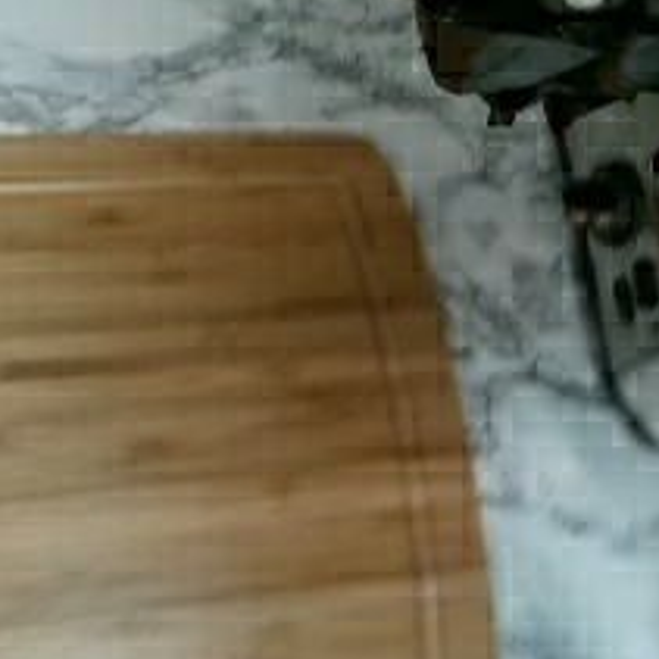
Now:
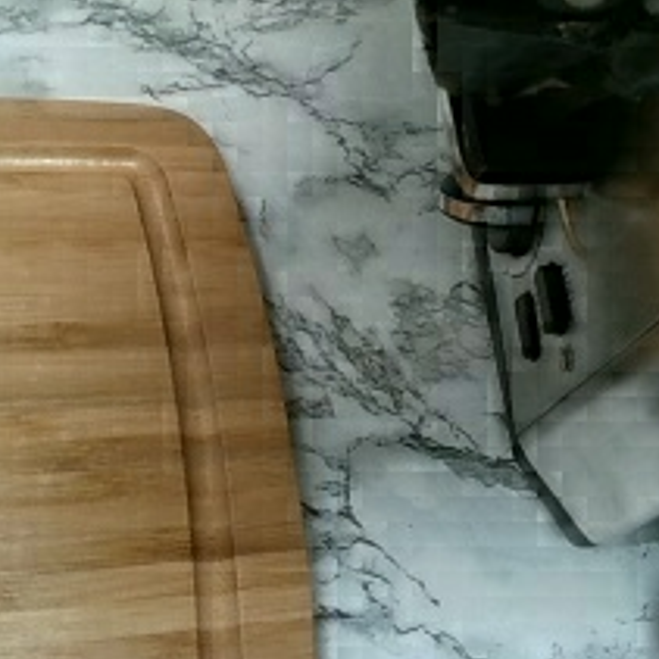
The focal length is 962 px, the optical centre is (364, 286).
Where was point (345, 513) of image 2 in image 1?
[488, 426]
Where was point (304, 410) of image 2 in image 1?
[456, 355]
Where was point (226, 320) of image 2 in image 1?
[405, 295]
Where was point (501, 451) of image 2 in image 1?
[595, 378]
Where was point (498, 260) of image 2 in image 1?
[598, 245]
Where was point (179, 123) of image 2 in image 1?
[361, 147]
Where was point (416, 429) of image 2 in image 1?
[534, 364]
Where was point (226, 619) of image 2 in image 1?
[422, 501]
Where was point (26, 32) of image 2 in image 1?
[233, 68]
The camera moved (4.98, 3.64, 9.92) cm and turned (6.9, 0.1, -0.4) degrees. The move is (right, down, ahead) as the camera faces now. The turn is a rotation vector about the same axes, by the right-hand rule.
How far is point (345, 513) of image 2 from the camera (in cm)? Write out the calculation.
Same point in image 1: (488, 426)
Lens distortion: small
Corrected for the turn = (488, 426) rotated by (-6.9, -0.1, 0.4) degrees = (488, 548)
Parallax in x = 488 - 345 = 143 px
Pixels from centre = 488 - 364 = 124 px
Depth = (focal length · move right - pixels from centre · move ahead) / parallax = (962 · 4.98 - 124 · 9.92) / 143 = (4790.76 - 1230.08) / 143 = 3560.68 / 143 = 24.9 cm
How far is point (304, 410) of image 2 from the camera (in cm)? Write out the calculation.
Same point in image 1: (456, 355)
Lens distortion: small
Corrected for the turn = (456, 355) rotated by (-6.9, -0.1, 0.4) degrees = (455, 474)
Parallax in x = 455 - 304 = 151 px
Pixels from centre = 455 - 364 = 91 px
Depth = (focal length · move right - pixels from centre · move ahead) / parallax = (962 · 4.98 - 91 · 9.92) / 151 = (4790.76 - 902.72) / 151 = 3888.04 / 151 = 25.7 cm
